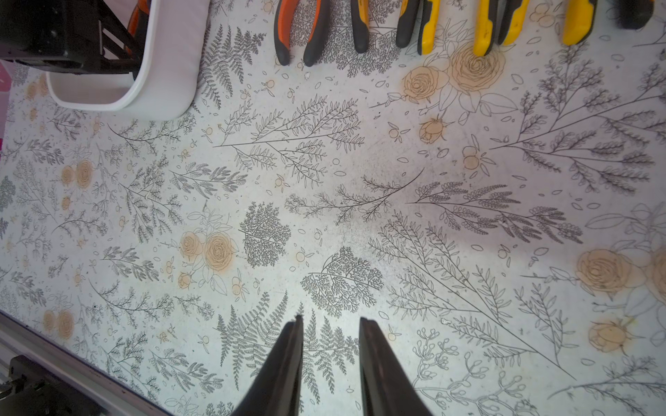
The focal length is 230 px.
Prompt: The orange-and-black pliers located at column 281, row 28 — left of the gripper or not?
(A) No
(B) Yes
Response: (B)

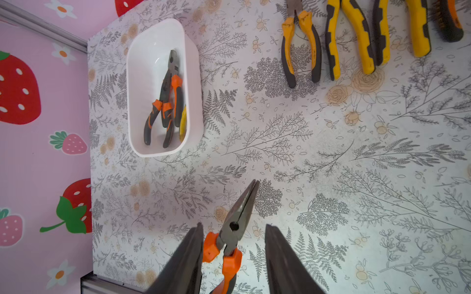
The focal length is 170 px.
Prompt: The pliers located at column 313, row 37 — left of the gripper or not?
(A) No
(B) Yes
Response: (A)

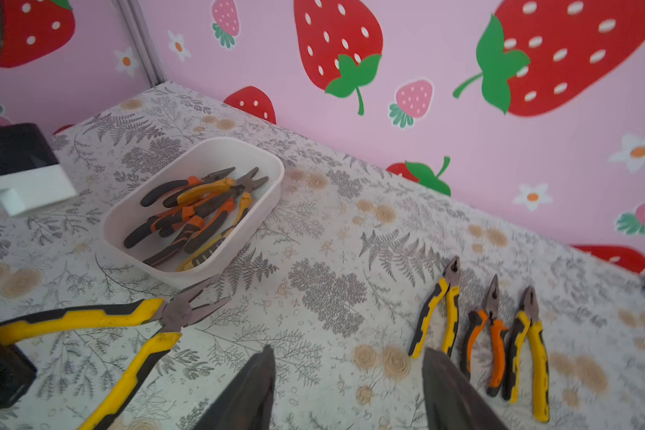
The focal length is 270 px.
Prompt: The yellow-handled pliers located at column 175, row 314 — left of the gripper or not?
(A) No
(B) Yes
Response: (B)

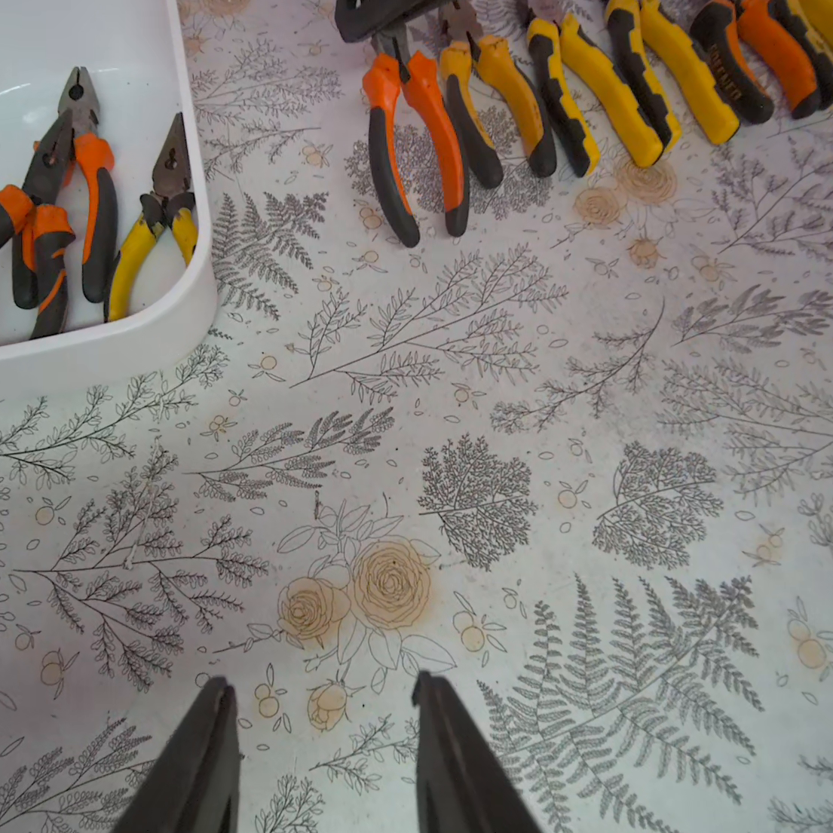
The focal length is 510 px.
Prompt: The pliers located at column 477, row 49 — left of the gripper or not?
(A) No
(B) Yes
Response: (A)

